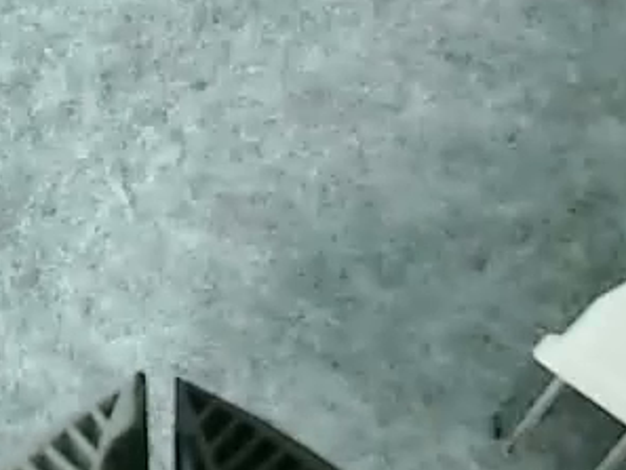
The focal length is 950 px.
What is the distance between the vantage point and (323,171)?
148mm

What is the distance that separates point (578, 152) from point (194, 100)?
59 millimetres

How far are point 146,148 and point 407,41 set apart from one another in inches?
1.75

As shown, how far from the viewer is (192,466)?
11.0cm

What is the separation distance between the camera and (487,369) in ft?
0.47

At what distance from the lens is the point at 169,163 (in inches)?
5.98

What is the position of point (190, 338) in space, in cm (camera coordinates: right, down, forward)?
(-1.9, 1.6, 15.0)

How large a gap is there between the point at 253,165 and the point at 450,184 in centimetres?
3.0

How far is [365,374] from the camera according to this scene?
0.14 meters

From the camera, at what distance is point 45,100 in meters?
0.16

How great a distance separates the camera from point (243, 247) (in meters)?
0.15

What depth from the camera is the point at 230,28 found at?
152 millimetres

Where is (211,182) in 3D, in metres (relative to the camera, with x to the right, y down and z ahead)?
(-0.016, -0.008, 0.151)

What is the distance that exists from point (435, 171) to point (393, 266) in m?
0.02

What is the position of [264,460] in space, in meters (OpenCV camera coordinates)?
(-0.005, 0.025, 0.105)

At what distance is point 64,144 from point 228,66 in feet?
0.10

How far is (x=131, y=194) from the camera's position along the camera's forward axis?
15.3 centimetres

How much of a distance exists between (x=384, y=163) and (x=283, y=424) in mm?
43
